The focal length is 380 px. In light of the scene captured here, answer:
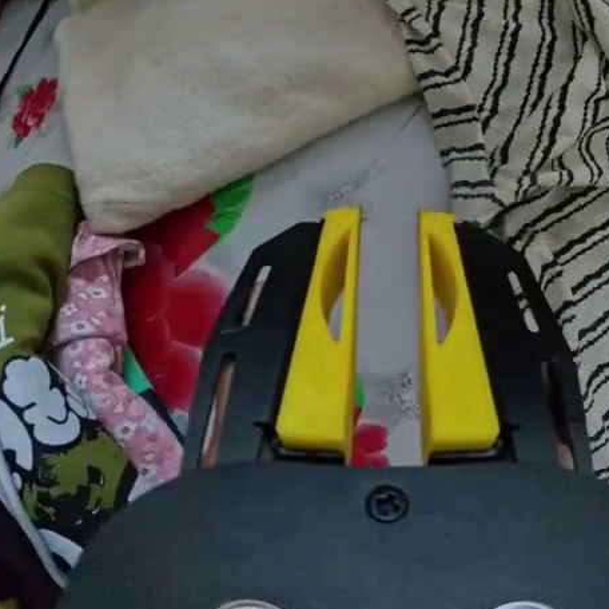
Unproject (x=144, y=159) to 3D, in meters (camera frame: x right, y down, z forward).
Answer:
(-0.143, -0.115, 0.299)

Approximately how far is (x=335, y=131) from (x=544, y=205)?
18.9cm

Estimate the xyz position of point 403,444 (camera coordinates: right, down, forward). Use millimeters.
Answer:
(74, 114, 288)

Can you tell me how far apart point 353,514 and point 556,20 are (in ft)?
1.200

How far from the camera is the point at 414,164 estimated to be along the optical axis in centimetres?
28.4

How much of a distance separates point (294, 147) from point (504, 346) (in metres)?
0.271

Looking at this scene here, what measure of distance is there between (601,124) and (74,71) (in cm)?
52.7

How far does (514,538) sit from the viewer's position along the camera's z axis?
0.150ft

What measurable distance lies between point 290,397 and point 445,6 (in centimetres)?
32.3

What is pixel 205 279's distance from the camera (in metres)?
0.335

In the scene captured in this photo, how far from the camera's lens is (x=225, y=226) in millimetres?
329

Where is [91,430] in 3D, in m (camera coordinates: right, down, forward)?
(-0.151, 0.093, 0.245)

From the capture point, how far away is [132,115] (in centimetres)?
30.6

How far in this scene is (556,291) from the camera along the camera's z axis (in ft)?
0.821

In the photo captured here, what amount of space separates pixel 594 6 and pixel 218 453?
0.411 metres

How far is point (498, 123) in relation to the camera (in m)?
0.240

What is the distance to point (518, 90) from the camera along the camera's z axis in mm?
229

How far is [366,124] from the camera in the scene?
11.57 inches

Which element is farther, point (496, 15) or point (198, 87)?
point (198, 87)

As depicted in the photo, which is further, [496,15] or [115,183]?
[115,183]
